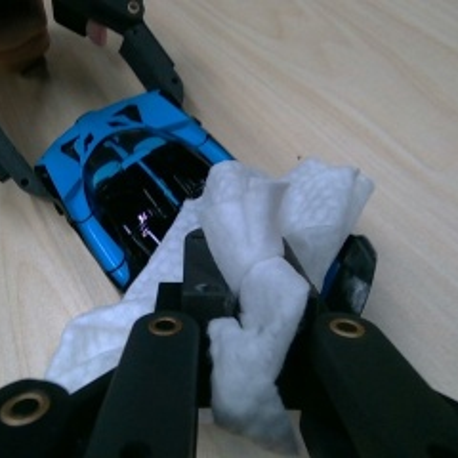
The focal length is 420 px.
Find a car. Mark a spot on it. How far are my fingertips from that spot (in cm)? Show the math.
Where the fingertips would meet: pixel (223, 253), depth ≈ 11.2 cm
Car: pixel (124, 166), depth ≈ 15.8 cm
Forward = object depth − fingertip depth = 15.8 − 11.2 = 4.6 cm
Right of the fingertips ≈ -3.4 cm
Down from the fingertips ≈ -3.0 cm
Total distance = √(forward² + right² + down²) = √(4.6² + (-3.4)² + (-3.0)²) = 6.5 cm
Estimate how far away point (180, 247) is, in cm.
10.3
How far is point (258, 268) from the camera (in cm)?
7.8
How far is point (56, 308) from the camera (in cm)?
16.0
